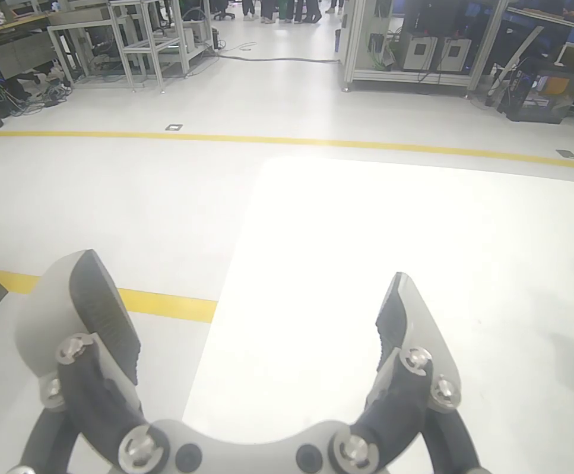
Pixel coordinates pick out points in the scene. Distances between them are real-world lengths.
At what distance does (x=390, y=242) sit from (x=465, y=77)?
324.8 cm

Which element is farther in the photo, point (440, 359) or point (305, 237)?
point (305, 237)

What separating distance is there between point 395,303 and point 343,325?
222 mm

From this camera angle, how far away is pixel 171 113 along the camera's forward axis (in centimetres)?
257.2

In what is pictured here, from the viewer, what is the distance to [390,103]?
279.4 cm

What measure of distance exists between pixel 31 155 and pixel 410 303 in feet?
9.33

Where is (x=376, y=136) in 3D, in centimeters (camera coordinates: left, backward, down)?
(-67.1, -228.9, -75.5)

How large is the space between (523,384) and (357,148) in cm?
202.8

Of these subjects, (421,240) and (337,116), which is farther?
(337,116)

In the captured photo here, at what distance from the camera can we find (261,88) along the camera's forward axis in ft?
10.05

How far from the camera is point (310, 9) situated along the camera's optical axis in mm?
5365

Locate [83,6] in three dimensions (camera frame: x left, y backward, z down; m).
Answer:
(2.265, -2.972, -2.623)

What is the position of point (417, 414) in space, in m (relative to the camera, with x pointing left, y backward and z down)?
(-0.034, -0.072, 0.046)

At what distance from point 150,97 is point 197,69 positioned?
1052 millimetres

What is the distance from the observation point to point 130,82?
9.838 feet

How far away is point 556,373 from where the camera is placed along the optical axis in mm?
288

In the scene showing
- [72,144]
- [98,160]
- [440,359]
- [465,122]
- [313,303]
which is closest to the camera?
[440,359]

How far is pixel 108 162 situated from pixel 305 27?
16.729 ft

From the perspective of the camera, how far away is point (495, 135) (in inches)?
93.33

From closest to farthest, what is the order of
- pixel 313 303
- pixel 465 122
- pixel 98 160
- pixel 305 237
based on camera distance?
pixel 313 303 < pixel 305 237 < pixel 98 160 < pixel 465 122

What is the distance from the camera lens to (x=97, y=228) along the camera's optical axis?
1.42 meters

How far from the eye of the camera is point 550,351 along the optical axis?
1.010 feet

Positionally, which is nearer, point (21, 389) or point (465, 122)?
point (21, 389)
